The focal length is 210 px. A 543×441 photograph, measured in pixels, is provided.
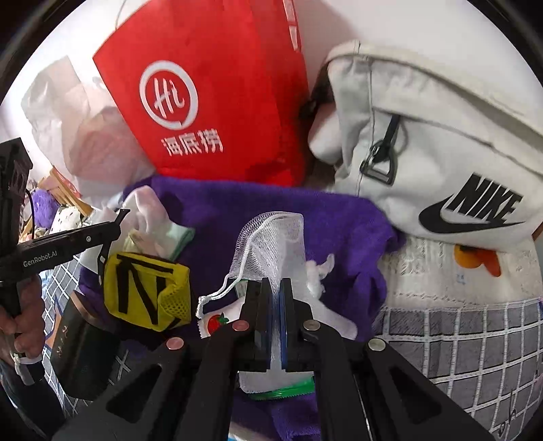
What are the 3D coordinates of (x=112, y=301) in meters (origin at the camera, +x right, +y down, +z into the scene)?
(-0.175, 0.075, 0.162)

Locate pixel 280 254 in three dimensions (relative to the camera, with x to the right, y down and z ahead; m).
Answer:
(0.003, 0.015, 0.132)

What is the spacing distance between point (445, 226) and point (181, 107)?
28.8 cm

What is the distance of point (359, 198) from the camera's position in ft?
0.602

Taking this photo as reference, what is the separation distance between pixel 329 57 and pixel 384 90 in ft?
0.190

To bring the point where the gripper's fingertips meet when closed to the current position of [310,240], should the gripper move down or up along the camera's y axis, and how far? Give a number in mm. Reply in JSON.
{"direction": "up", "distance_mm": 27}

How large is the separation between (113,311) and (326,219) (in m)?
0.247

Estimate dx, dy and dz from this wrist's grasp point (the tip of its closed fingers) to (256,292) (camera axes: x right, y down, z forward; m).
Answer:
(-0.012, -0.003, -0.020)

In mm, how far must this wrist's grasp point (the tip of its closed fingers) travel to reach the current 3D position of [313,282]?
24

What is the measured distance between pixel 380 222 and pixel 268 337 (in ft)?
0.449

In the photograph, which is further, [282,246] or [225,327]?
[282,246]

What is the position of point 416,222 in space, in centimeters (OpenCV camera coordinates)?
(13.5, -0.8, 16.9)

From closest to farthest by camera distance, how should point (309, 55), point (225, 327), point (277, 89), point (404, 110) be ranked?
point (225, 327)
point (404, 110)
point (277, 89)
point (309, 55)

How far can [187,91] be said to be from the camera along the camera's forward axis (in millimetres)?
155

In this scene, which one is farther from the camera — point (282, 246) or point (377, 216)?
point (377, 216)

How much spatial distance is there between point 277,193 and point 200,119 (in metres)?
0.114

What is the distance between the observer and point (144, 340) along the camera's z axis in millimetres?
159

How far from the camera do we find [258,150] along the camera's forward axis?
0.199 m

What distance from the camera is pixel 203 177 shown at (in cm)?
25.6

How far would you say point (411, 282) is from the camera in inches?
6.51

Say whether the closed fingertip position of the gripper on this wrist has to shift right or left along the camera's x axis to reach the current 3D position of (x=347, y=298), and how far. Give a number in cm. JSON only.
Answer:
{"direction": "right", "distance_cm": 5.5}

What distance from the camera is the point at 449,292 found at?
14.6cm

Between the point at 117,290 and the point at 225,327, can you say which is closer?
the point at 225,327

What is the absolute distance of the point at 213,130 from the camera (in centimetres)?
19.0

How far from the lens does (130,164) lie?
0.891 ft

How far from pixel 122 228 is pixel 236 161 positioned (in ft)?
0.535

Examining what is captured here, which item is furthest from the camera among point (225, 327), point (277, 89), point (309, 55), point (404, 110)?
point (309, 55)
